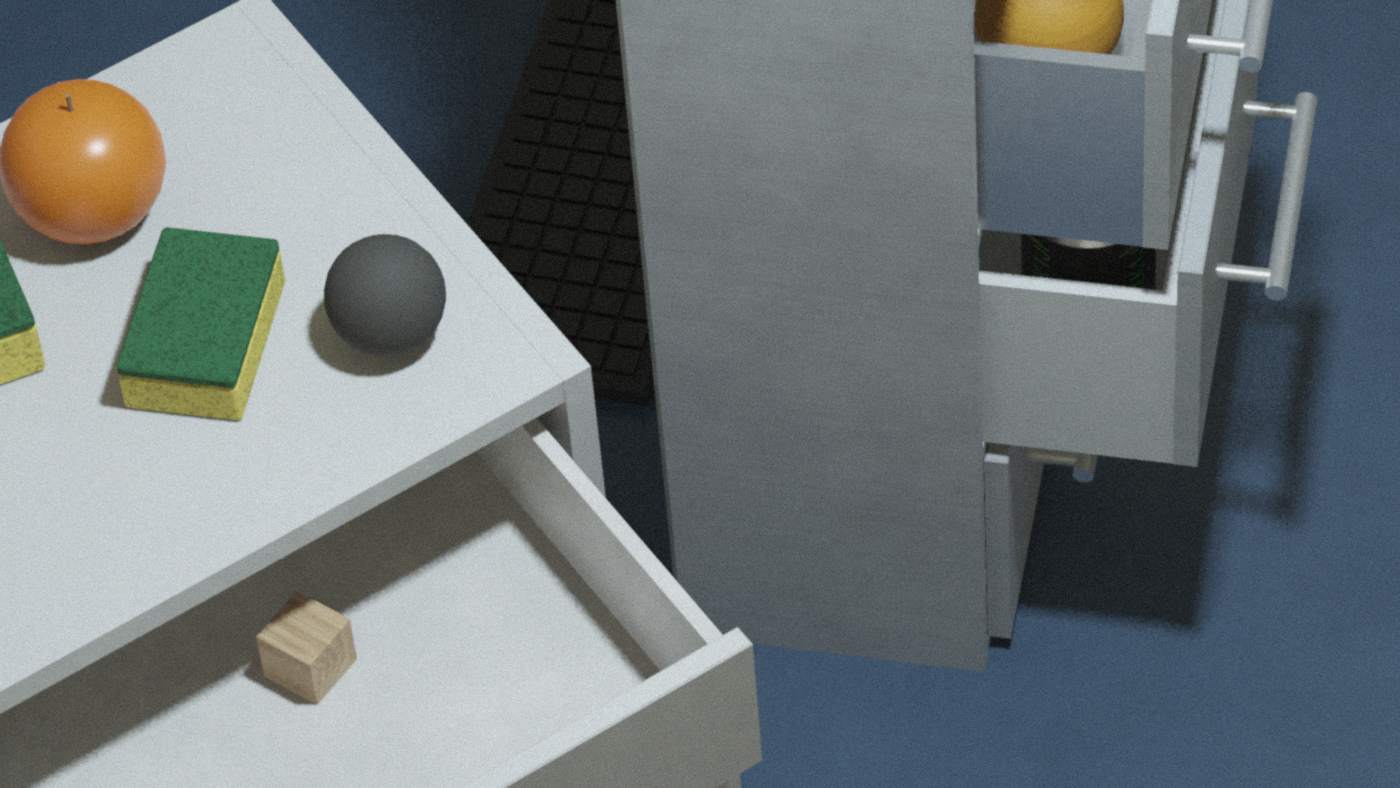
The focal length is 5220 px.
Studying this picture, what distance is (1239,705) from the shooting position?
8.836 ft

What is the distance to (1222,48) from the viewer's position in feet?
7.96

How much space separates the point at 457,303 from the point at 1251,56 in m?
0.39

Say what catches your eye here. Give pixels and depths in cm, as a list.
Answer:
- ball [384, 295]: 238.2 cm
- sponge [201, 323]: 240.3 cm

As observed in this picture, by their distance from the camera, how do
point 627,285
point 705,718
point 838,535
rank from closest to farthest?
1. point 705,718
2. point 838,535
3. point 627,285

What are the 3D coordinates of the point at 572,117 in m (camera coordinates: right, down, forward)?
(-0.072, -0.156, 2.953)

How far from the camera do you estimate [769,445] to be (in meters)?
2.60

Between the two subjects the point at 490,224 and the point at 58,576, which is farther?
the point at 490,224

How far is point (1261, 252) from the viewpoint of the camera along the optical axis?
2884mm

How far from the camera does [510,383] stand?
7.905ft

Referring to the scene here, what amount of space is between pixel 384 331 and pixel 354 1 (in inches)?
27.08

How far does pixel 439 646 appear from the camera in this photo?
2450 millimetres

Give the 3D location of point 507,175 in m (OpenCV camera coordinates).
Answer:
(-0.108, -0.123, 2.928)

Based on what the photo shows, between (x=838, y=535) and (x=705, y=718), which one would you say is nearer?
(x=705, y=718)

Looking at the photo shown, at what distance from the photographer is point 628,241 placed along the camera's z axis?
9.490ft

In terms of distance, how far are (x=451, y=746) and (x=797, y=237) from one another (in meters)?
0.29

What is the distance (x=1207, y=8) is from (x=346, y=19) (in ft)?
2.23

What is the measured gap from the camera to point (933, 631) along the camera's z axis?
269.7cm
